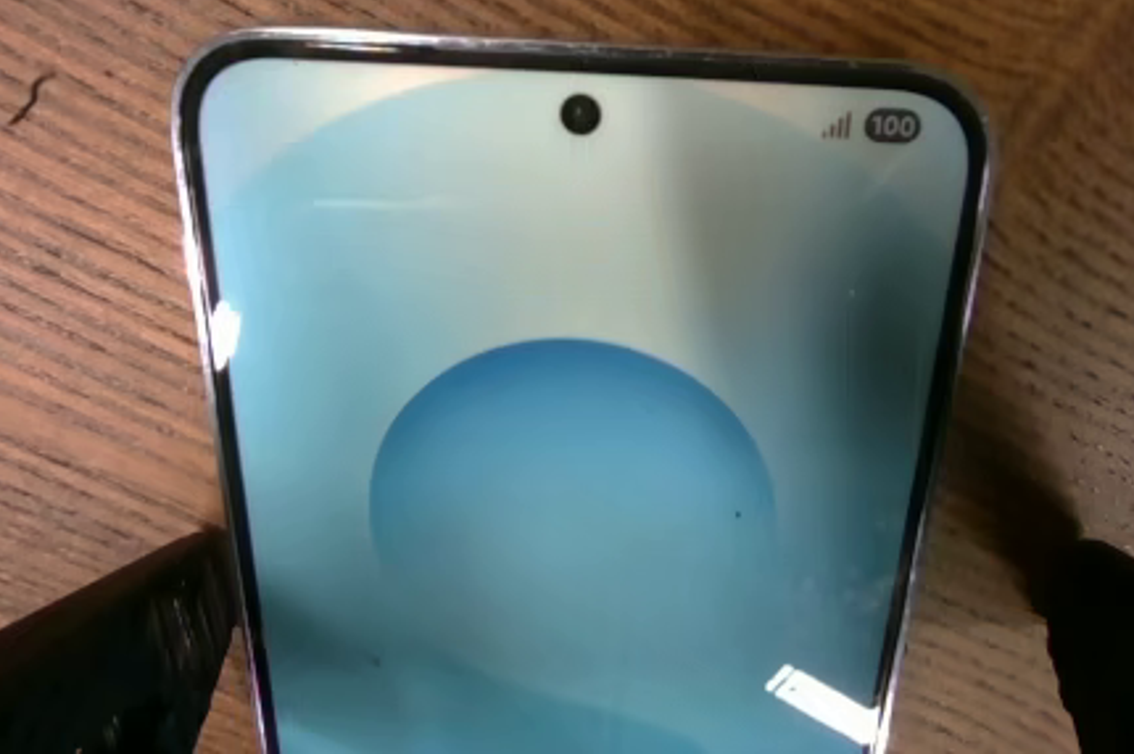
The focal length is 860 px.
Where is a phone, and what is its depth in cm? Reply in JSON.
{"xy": [584, 264], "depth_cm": 8.4}
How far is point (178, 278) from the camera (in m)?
0.09
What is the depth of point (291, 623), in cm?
9.7
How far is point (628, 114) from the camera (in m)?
0.08
